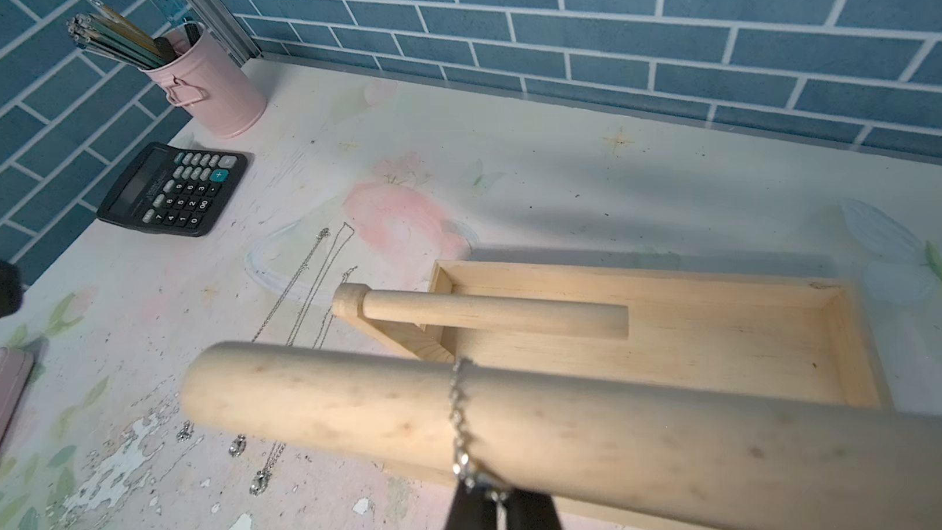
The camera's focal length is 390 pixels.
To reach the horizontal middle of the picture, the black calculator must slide right.
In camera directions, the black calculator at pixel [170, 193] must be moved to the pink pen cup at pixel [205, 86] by 4 centimetres right, 13 centimetres up and 1 centimetre forward.
